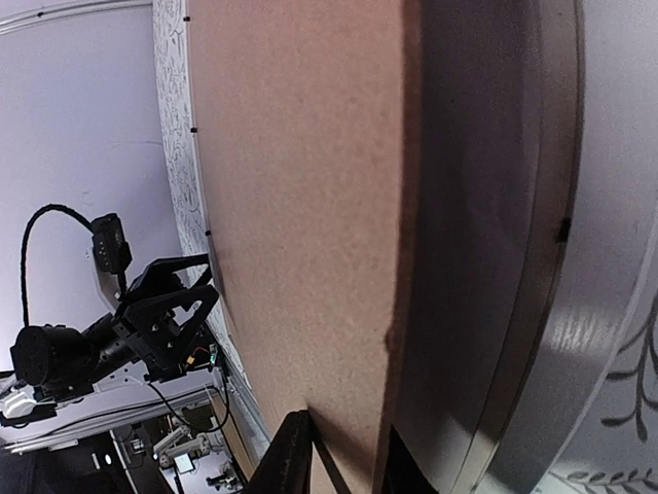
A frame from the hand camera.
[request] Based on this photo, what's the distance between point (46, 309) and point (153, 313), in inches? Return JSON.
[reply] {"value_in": 25.6}
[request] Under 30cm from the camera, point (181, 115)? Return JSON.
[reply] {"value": false}
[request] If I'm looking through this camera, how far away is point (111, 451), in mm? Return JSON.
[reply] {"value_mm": 837}
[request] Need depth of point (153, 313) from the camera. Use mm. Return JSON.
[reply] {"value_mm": 269}
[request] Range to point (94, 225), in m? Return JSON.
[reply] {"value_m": 0.273}
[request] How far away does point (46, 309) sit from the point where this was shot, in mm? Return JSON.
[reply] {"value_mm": 637}
